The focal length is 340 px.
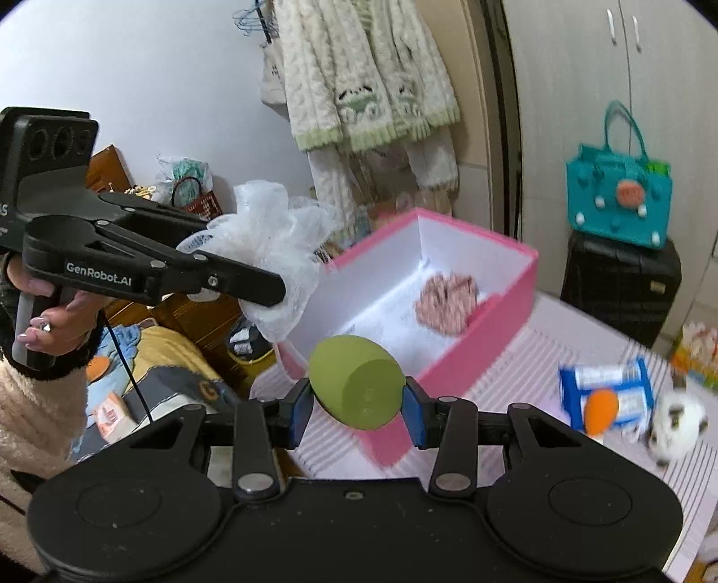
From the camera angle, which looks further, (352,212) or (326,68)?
(352,212)

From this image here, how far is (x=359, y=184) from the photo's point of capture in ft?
4.836

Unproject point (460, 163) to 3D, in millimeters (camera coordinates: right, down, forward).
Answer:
(409, -561, 1141)

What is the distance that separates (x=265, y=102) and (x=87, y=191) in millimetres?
1312

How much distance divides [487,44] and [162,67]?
1183 millimetres

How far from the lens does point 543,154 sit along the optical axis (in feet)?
2.607

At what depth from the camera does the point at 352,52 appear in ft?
2.342

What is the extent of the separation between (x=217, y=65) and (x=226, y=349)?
1.129 meters

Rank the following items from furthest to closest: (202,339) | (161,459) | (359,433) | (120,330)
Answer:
(202,339), (120,330), (359,433), (161,459)

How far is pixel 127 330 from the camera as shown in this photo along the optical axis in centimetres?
93.2

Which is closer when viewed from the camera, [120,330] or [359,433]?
[359,433]

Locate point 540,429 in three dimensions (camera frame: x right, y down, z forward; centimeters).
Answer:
(5.4, 3.5, 8.2)

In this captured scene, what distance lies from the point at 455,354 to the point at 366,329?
0.188m

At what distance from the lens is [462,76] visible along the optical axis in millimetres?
877

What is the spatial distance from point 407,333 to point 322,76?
0.712m

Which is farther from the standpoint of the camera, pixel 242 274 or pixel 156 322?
pixel 156 322

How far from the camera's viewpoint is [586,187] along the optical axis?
0.629 meters

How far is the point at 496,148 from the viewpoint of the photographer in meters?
1.035

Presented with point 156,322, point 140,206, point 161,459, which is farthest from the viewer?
point 156,322

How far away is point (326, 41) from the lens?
0.667m

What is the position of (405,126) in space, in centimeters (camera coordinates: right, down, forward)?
(16.0, -55.8, 89.9)

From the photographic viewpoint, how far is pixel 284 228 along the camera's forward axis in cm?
17.1

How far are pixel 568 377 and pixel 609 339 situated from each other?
0.109m
